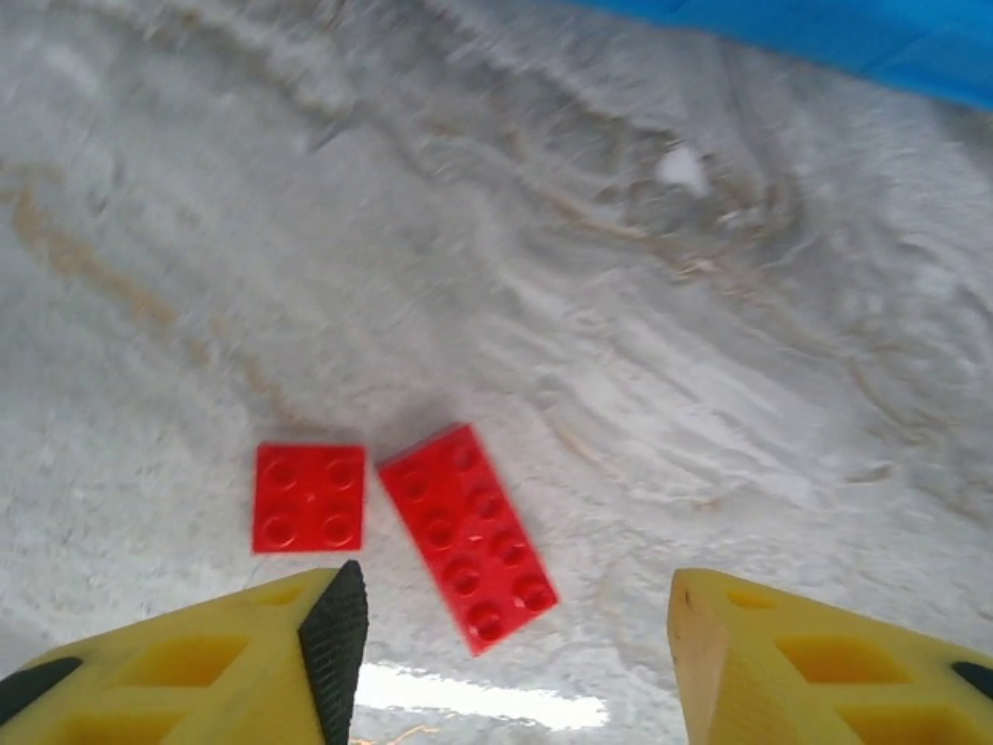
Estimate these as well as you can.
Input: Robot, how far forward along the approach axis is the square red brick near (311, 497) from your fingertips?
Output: roughly 73 mm
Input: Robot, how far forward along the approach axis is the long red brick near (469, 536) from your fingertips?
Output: roughly 75 mm
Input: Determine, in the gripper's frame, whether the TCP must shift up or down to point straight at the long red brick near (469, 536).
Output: down
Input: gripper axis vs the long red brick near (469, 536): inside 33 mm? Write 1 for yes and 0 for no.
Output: 0
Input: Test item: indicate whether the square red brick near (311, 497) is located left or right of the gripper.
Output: left
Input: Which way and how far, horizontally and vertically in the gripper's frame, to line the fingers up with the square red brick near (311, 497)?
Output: 58 mm to the left and 36 mm down
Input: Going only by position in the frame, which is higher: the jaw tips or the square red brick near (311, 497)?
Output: the square red brick near (311, 497)
